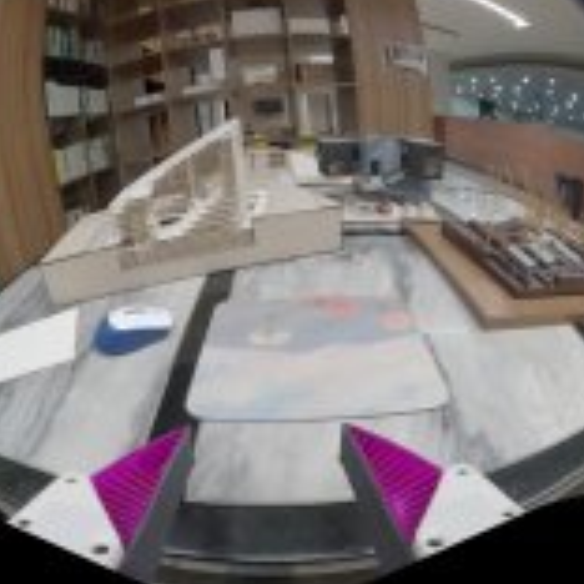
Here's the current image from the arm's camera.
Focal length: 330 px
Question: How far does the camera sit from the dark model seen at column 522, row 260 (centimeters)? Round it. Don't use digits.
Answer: Forty-seven centimetres.

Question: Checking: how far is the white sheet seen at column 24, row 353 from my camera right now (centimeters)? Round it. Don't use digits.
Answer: Thirty-five centimetres.

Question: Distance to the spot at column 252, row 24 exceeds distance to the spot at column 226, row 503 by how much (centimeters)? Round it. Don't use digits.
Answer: One hundred ninety-seven centimetres.

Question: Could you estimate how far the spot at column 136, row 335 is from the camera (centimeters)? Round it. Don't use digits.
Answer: Thirty-six centimetres.

